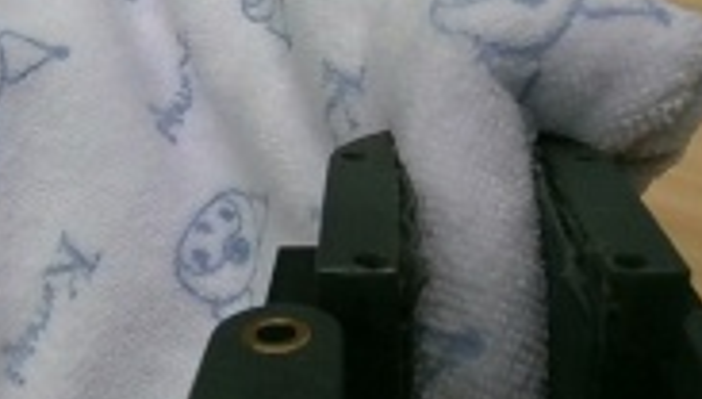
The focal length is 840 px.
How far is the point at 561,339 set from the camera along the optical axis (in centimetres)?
8.3

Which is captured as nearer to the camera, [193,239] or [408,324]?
[408,324]

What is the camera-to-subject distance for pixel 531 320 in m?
0.087

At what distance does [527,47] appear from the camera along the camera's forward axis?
0.090 meters

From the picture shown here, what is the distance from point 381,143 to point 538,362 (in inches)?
1.18

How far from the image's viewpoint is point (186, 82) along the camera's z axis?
139mm

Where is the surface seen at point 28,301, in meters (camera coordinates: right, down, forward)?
(-0.045, 0.014, 0.121)

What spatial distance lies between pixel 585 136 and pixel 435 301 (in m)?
0.025

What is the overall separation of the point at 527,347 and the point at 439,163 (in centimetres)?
2.1

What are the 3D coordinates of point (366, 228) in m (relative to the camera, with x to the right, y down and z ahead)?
(0.002, 0.003, 0.081)

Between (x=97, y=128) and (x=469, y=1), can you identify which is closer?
(x=469, y=1)

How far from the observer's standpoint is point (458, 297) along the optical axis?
0.088 m

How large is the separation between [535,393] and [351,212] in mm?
27

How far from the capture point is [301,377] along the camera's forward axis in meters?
0.064

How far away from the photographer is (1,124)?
132 mm

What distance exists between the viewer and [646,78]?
89mm

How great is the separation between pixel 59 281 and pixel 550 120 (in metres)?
0.073

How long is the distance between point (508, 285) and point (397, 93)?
2.6 cm

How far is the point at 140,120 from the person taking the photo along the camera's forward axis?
13.3 cm

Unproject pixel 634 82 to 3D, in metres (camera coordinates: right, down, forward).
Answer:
(0.031, -0.013, 0.089)

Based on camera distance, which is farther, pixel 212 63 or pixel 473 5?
pixel 212 63
